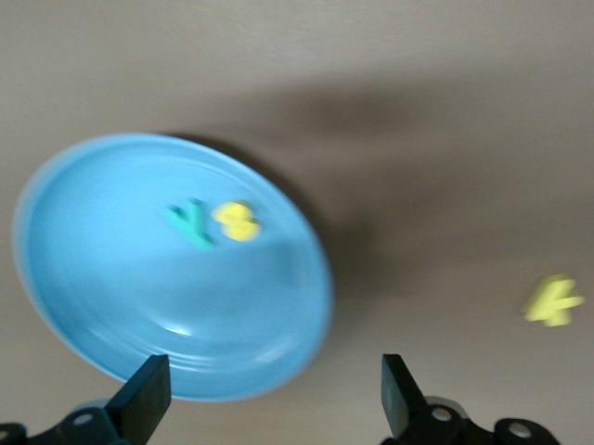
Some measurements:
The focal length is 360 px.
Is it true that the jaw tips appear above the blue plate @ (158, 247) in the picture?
no
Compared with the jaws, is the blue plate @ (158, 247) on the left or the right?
left
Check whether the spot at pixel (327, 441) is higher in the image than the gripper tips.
no
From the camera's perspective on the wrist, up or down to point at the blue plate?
up
